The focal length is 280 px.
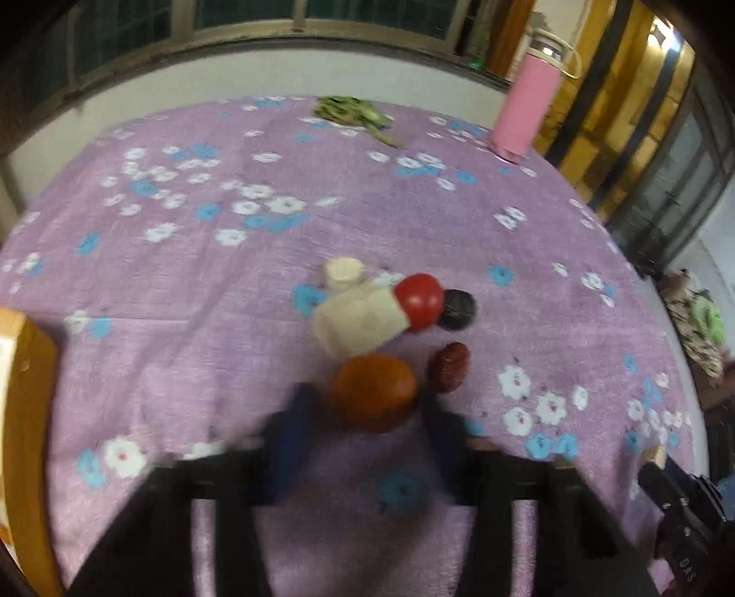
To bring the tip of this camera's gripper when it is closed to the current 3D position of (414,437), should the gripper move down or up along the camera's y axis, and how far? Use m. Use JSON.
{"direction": "down", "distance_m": 0.023}

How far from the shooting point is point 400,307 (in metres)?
0.14

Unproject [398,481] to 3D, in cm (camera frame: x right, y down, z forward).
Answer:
(1.6, 7.5, 11.2)

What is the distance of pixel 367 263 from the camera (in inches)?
6.94

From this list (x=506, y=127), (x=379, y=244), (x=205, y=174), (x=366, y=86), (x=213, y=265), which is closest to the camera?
(x=213, y=265)

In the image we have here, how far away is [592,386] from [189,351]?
269 millimetres

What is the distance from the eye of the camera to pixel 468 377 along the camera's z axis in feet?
0.48

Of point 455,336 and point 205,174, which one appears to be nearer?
point 455,336

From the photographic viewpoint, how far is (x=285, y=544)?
8.8 cm

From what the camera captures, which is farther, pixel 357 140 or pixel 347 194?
pixel 357 140

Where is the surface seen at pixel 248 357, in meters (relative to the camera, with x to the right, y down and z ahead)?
(-0.057, 0.020, 0.131)

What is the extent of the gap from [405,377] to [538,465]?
0.06 m

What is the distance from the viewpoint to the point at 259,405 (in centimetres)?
12.0

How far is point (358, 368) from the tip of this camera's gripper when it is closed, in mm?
26

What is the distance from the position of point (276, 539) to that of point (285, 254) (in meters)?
0.16

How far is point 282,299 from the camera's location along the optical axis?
0.15 metres

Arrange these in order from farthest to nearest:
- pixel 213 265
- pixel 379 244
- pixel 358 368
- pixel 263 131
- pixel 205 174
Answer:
pixel 263 131 > pixel 205 174 > pixel 379 244 > pixel 213 265 > pixel 358 368

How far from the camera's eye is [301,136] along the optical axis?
0.27m

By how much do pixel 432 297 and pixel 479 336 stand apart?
50 millimetres

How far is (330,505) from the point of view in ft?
0.33

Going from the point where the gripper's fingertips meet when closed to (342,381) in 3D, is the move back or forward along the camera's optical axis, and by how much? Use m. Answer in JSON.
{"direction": "back", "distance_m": 0.022}

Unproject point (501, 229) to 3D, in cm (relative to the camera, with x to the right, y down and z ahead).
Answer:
(12.9, -8.0, 23.2)

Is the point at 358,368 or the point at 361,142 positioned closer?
the point at 358,368

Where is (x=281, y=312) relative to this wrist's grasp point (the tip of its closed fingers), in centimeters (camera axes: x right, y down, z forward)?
(-4.3, -3.7, 1.7)

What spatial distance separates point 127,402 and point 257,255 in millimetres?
118

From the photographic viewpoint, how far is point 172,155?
0.739ft

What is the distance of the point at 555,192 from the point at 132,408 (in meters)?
0.52
